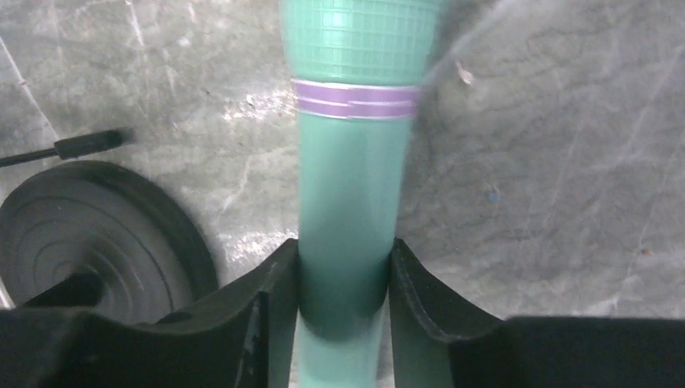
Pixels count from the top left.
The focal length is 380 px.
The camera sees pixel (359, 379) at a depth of 14 centimeters.
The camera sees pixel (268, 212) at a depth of 16 centimeters.
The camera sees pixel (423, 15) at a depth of 10 centimeters.
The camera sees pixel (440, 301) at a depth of 8 centimeters.
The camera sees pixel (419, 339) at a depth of 6 centimeters.
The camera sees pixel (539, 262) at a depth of 14 centimeters.
